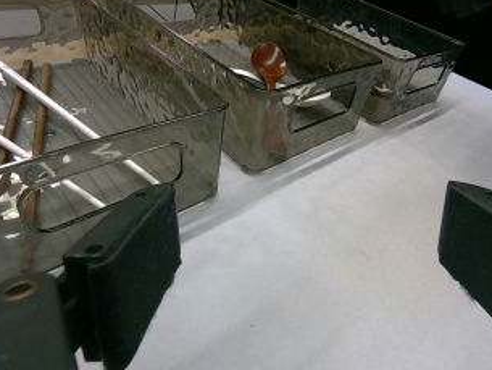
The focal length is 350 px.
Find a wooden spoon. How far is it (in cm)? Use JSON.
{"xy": [268, 62], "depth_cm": 38.2}
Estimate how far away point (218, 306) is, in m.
0.197
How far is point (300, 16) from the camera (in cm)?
40.5
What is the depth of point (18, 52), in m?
0.341
